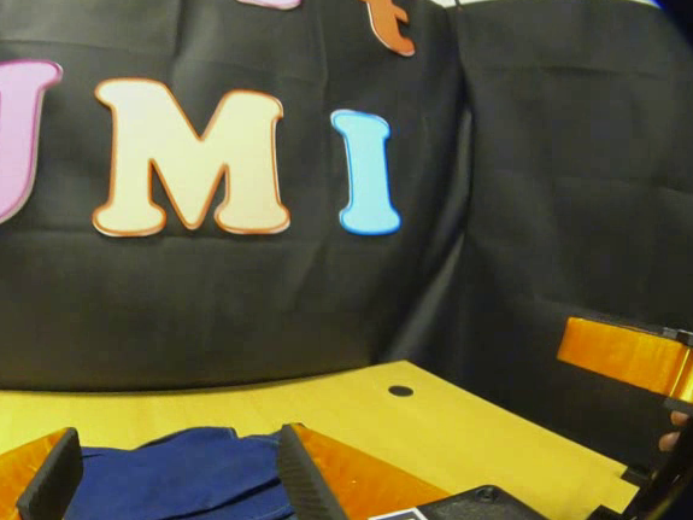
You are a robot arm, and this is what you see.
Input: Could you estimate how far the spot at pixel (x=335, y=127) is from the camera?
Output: 73.7 centimeters
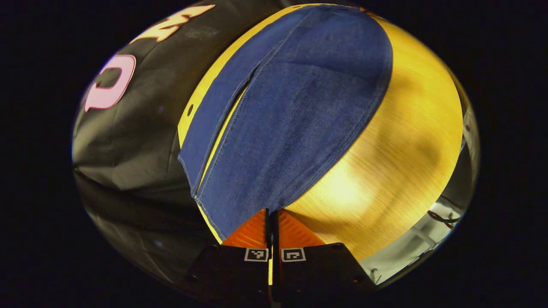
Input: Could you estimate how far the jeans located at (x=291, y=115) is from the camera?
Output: 14.7 centimeters
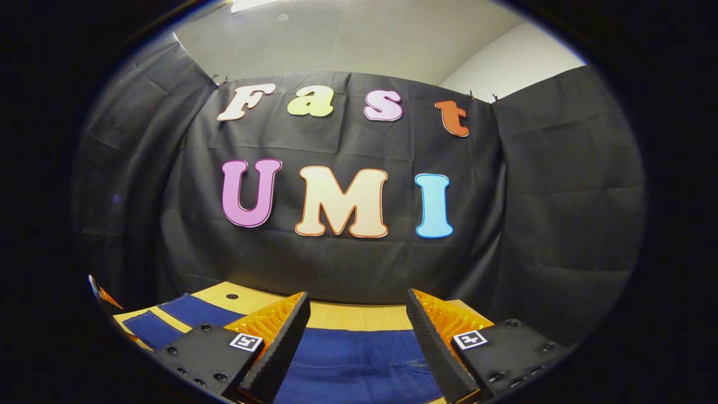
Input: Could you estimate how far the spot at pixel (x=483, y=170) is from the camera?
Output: 79.2 centimeters
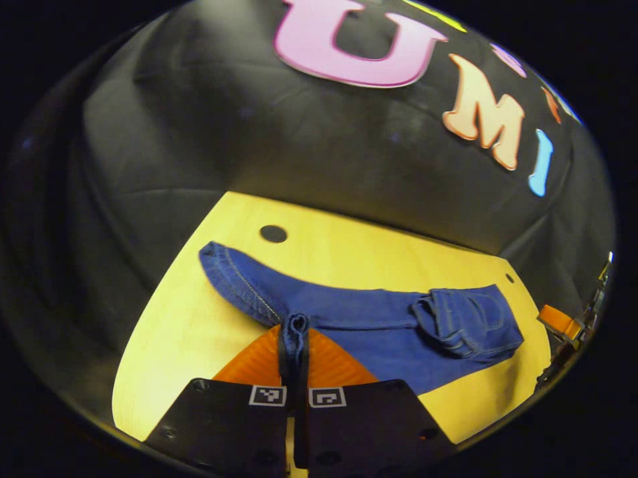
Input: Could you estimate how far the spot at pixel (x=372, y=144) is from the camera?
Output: 38.0 centimeters
